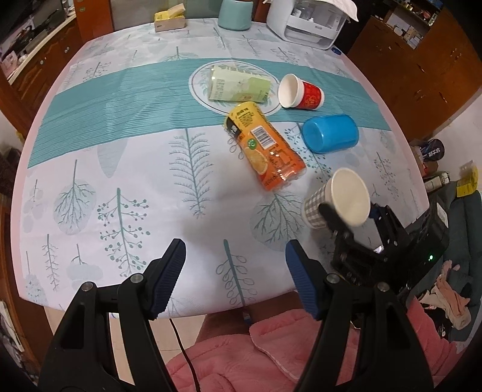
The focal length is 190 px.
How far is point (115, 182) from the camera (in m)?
0.24
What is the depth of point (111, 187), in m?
0.23
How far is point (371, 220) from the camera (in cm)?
29.7
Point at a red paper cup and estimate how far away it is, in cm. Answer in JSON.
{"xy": [301, 95], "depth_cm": 30.2}
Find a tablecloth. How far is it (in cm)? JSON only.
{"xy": [120, 150], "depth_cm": 25.7}
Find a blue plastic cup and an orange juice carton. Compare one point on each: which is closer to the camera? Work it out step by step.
Blue plastic cup: pixel (331, 134), depth ≈ 27.8 cm
Orange juice carton: pixel (265, 150), depth ≈ 23.5 cm
Compare the depths: 23.5 < 27.8
Answer: orange juice carton
